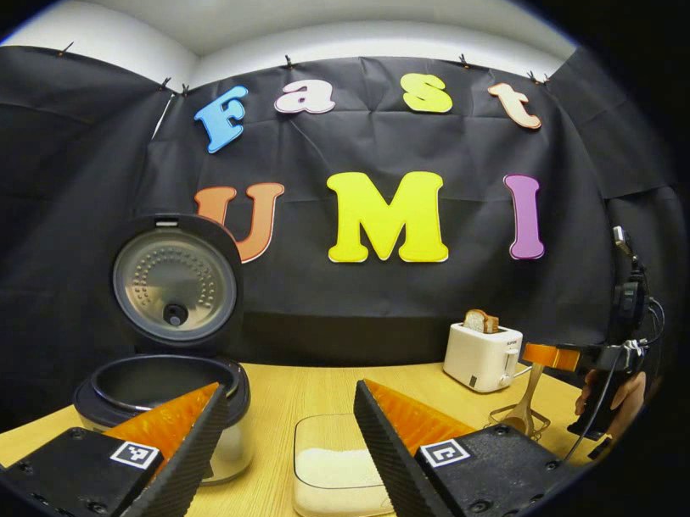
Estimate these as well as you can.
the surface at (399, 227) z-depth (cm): 72
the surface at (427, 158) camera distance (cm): 72
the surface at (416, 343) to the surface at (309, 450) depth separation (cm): 40
